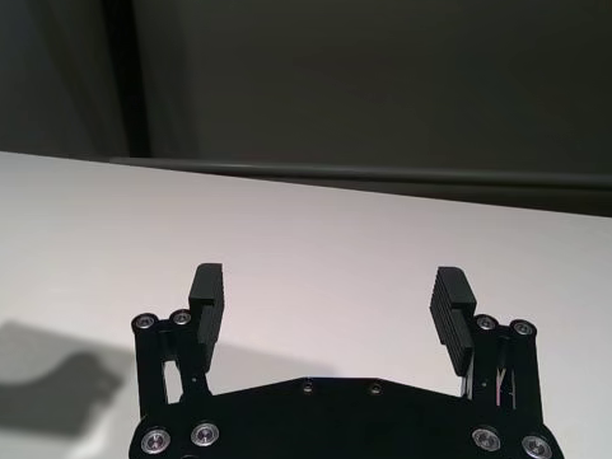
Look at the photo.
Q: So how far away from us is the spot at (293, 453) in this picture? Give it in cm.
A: The spot at (293, 453) sits about 10.2 cm away.
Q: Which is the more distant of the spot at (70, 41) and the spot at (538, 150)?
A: It would be the spot at (538, 150).
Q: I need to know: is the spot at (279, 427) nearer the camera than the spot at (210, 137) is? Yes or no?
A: Yes.
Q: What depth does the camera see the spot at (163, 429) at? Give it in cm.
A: Roughly 10.8 cm.
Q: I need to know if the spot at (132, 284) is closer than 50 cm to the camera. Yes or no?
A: Yes.
